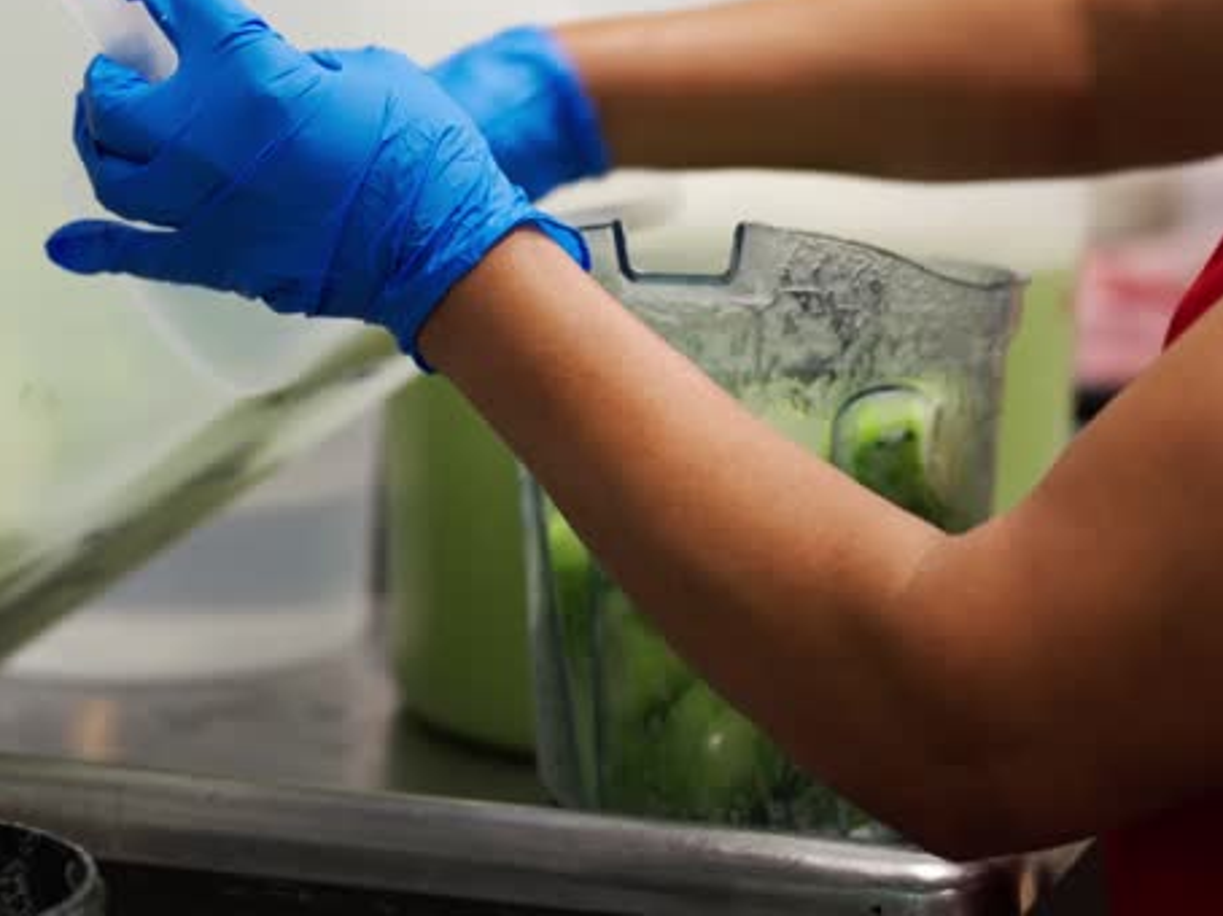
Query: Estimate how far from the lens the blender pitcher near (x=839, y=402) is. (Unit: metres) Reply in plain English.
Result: The blender pitcher near (x=839, y=402) sits 1.34 meters from the camera.
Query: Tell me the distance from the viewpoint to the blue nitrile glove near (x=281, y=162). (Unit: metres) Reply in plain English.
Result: The range from the camera to the blue nitrile glove near (x=281, y=162) is 1.19 meters.
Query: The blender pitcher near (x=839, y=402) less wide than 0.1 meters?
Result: no
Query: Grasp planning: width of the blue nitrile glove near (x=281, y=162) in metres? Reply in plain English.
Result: To grasp the blue nitrile glove near (x=281, y=162), the gripper must open about 0.08 meters.
